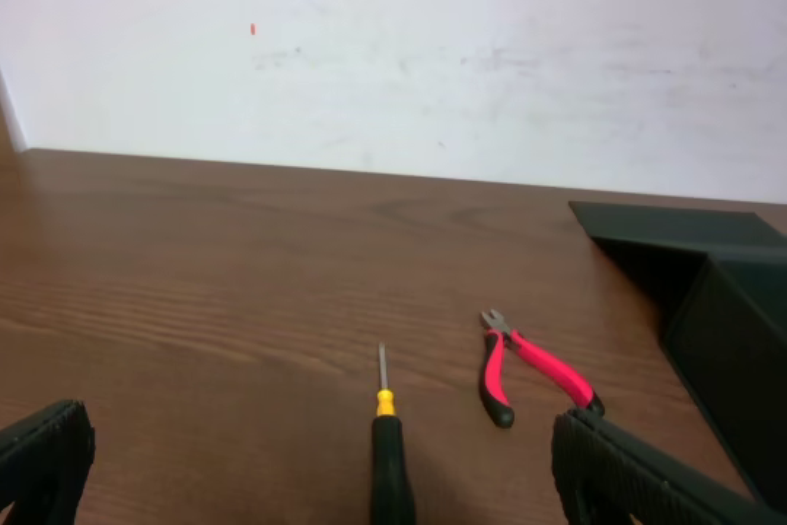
Right now, the pliers is 291 millimetres from the gripper tips.
Measured in the wrist cam image, the screwdriver's vertical distance from the end effector's aim line is 146 millimetres down.
In the photo, the screwdriver is found to the right of the gripper.
Moving straight along its axis, the tool tip reaches the level of the screwdriver after 93 millimetres.
